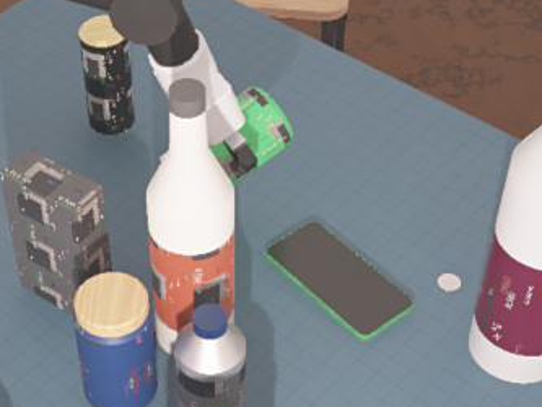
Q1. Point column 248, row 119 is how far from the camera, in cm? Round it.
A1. 118 centimeters.

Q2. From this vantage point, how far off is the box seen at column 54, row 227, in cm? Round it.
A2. 108 centimeters.

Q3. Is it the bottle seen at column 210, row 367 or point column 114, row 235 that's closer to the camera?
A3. The bottle seen at column 210, row 367.

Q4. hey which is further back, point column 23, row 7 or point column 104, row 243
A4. Point column 23, row 7.

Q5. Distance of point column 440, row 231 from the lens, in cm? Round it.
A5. 126 centimeters.

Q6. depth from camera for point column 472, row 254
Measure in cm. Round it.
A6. 124 centimeters.

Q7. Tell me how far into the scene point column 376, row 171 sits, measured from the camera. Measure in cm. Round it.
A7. 132 centimeters.

